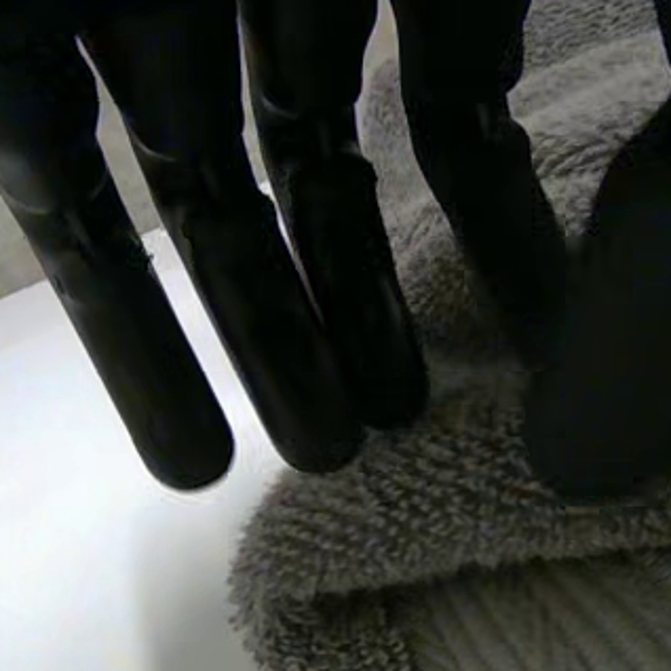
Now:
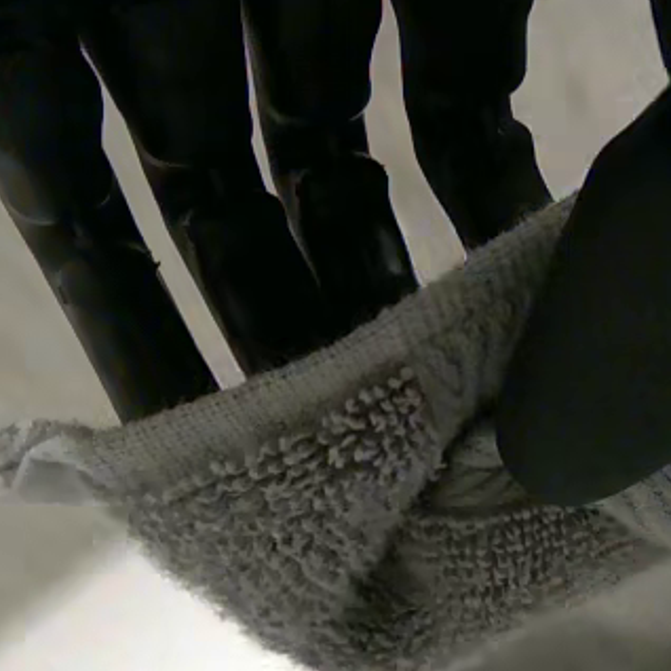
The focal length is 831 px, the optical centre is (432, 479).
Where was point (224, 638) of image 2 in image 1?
[80, 378]
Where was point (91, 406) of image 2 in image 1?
hidden
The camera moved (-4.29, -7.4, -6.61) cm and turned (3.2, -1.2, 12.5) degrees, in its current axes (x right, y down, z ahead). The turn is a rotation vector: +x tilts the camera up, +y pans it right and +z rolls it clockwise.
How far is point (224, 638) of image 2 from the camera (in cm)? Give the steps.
In image 1: (80, 378)
Lens distortion: small
Corrected for the turn = (80, 378) rotated by (-3.2, 1.2, -12.5) degrees = (93, 501)
Disparity in y = 501 - 638 = -137 px
Pixels from centre = 501 - 479 = 22 px
Depth = (focal length * move down - pixels from centre * move ahead) / disparity = (831 * (-7.4) - 22 * (-6.61)) / (-137) = (-6149.4 - (-145.42)) / (-137) = -6003.98 / (-137) = 43.8 cm
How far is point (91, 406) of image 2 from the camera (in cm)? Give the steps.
In image 1: hidden, so can't triangulate
Depth by eye ~ 61.9 cm
